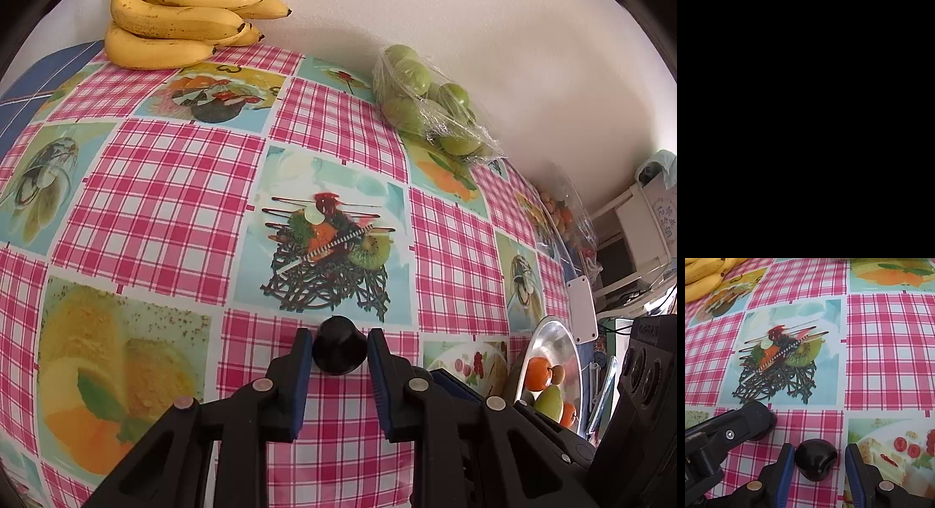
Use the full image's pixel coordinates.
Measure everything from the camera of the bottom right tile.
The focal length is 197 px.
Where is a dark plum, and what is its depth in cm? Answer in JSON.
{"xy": [816, 459], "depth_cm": 11.3}
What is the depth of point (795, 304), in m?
0.20
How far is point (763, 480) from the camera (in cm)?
8.4
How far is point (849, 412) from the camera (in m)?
0.14
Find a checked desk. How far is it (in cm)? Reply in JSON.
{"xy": [904, 350], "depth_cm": 14.8}
